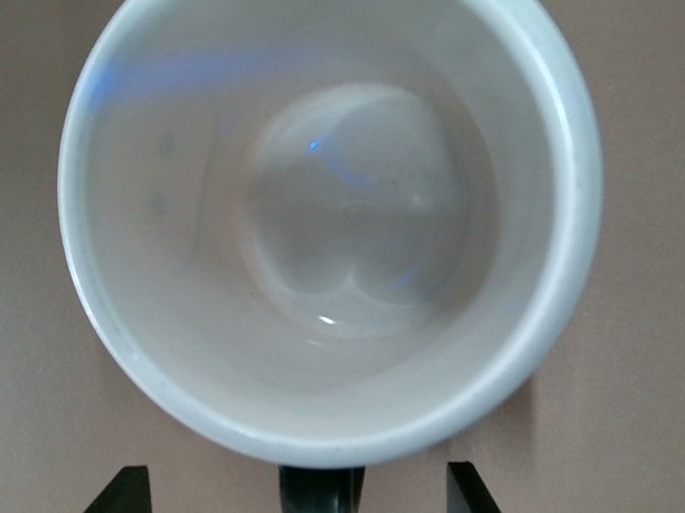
### Which way is the mug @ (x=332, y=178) from the fingertips, left or right, and how far?
Right: 1.1 cm.

### How far away from the viewer does the mug sit?
16.6 cm.

### Where is the mug vertically relative to where my hand is pointing, in the wrist camera image?
Up: 9.5 cm.

